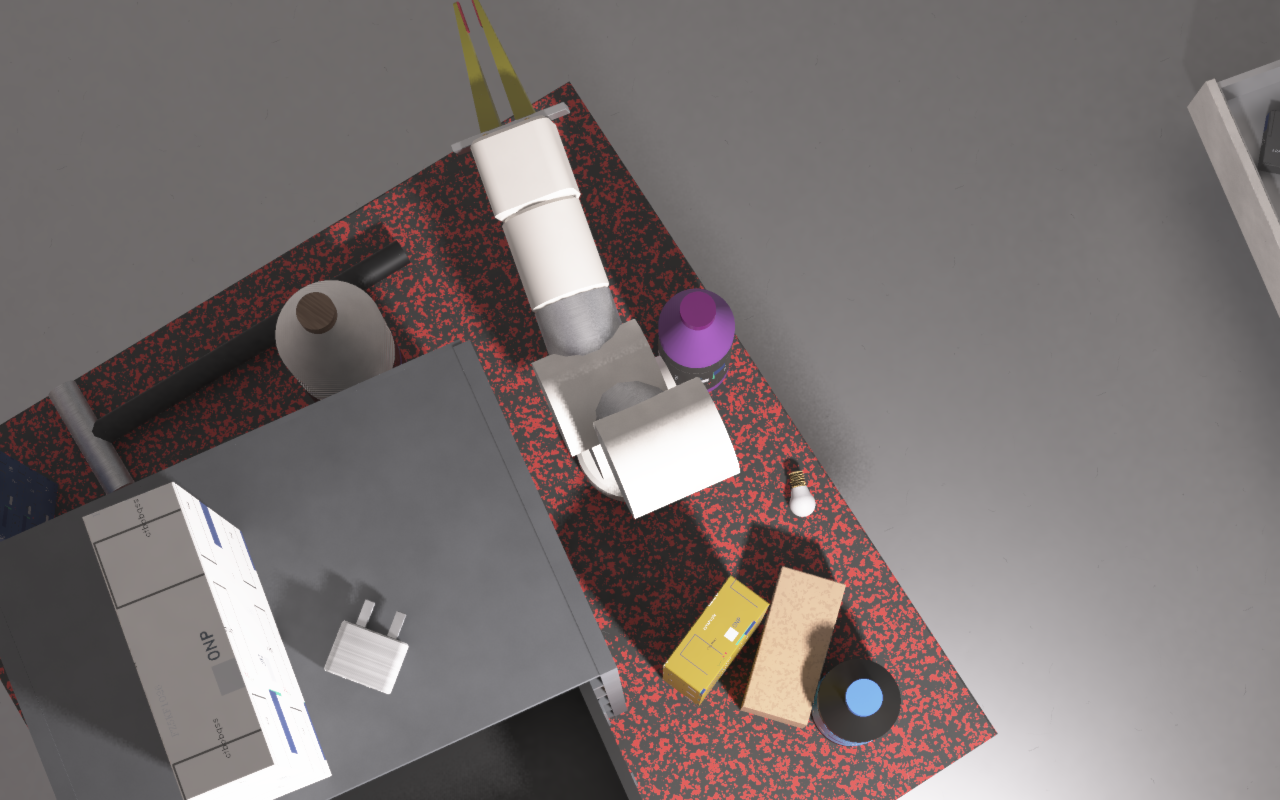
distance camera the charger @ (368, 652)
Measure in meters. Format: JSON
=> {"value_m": 1.46}
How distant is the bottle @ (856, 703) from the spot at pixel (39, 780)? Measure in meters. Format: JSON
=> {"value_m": 1.29}
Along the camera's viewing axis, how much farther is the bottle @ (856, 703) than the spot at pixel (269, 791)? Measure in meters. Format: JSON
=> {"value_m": 0.45}
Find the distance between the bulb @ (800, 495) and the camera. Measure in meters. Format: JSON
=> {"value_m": 2.00}
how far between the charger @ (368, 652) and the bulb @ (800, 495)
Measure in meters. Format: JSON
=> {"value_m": 0.63}
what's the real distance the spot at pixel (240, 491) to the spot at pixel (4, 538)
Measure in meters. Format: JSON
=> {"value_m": 0.47}
